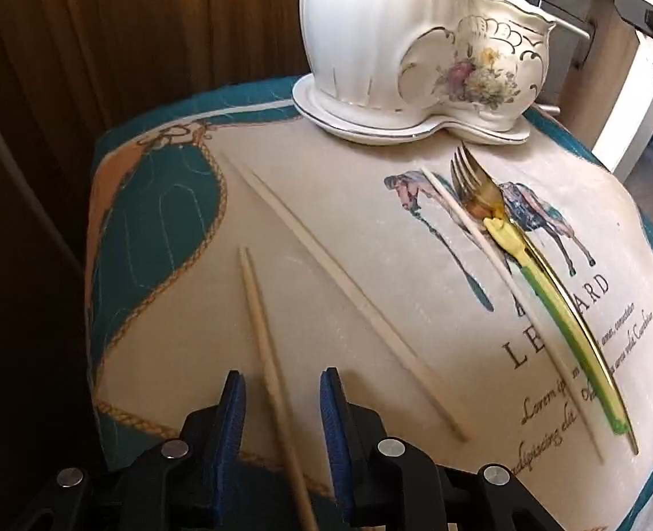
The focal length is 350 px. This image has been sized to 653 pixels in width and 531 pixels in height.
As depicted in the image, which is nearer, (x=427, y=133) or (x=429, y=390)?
(x=429, y=390)

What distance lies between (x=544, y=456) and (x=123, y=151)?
0.290 m

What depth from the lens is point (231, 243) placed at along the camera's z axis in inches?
6.35

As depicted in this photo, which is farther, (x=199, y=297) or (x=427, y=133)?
(x=427, y=133)

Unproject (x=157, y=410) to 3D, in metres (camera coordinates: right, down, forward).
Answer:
(-0.061, 0.053, 0.110)

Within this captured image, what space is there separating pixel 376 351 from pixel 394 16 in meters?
0.154

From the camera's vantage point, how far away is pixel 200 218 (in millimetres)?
168

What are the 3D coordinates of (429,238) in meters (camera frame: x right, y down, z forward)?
(0.054, -0.015, 0.178)

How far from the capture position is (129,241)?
0.154 m

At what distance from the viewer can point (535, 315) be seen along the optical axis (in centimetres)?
15.5

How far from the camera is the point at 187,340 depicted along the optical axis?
5.10 inches

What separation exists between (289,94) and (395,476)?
0.841 feet

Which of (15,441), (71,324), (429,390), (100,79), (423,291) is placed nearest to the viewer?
(429,390)

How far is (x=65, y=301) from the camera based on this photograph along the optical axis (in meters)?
0.401

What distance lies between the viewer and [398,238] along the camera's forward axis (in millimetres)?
175

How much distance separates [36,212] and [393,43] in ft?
1.565

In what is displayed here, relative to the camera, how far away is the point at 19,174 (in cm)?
31.4
